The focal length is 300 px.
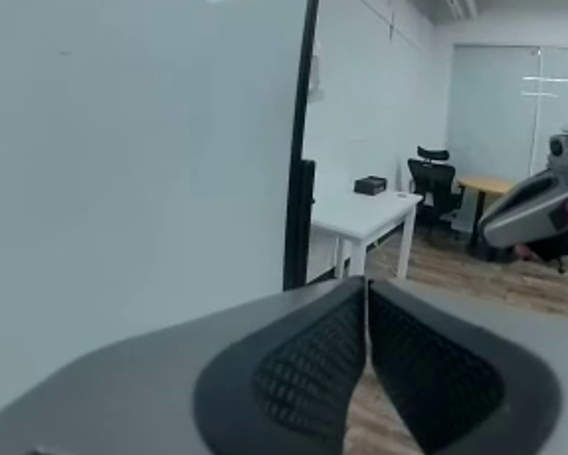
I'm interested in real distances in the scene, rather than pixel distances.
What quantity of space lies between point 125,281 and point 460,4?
3.96m

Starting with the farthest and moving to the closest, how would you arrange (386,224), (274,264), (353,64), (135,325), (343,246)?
(343,246)
(353,64)
(386,224)
(274,264)
(135,325)

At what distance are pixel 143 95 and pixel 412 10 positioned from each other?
10.945ft

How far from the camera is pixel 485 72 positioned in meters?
2.66

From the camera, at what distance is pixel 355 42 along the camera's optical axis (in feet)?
6.02

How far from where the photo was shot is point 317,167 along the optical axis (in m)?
1.91

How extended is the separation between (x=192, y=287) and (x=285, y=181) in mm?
169

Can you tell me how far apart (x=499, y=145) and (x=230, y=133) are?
364.3cm

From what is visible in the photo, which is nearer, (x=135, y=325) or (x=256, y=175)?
(x=135, y=325)

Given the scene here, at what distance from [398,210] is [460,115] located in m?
2.35

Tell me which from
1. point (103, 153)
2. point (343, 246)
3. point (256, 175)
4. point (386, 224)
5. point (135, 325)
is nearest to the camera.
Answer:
point (103, 153)

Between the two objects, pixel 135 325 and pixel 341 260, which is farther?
pixel 341 260

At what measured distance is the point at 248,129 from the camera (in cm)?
31.6

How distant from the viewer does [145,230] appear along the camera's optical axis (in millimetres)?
266

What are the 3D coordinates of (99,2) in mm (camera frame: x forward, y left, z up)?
(168, 144, 147)

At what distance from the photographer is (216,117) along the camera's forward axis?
11.09 inches

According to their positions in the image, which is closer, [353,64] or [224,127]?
[224,127]

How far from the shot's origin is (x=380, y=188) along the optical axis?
192.0 centimetres

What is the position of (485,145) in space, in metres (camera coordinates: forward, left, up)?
(2.896, -2.355, 0.857)

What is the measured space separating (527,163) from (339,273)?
2.53m

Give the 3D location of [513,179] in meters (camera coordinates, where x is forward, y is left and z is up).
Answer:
(2.800, -2.625, 0.415)

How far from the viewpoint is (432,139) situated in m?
3.21

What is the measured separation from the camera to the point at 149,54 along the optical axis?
0.21 meters
